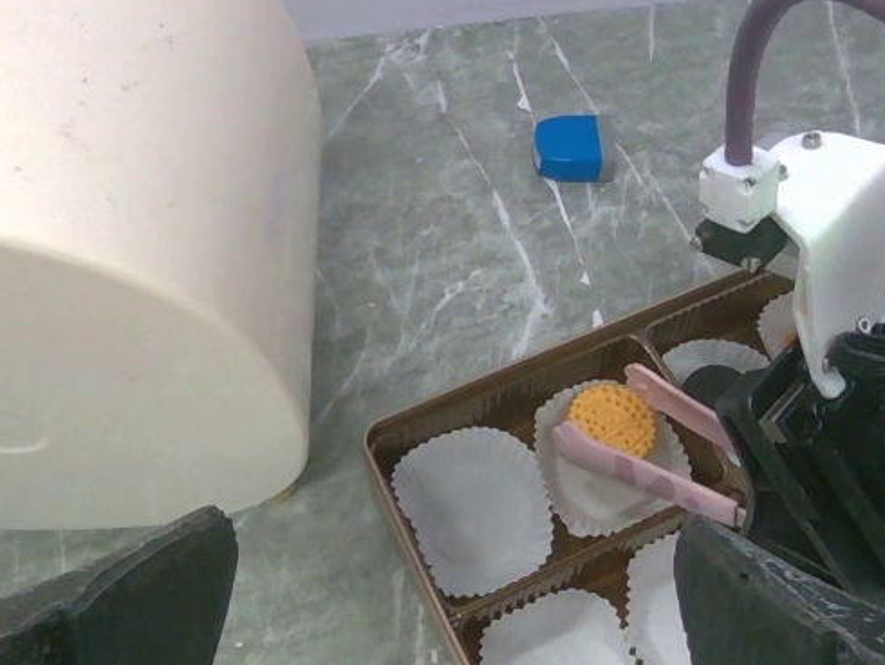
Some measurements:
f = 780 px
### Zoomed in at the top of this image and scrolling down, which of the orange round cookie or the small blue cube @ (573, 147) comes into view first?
The small blue cube

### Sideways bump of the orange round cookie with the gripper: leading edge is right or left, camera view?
Right

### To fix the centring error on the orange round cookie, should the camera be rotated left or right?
Right

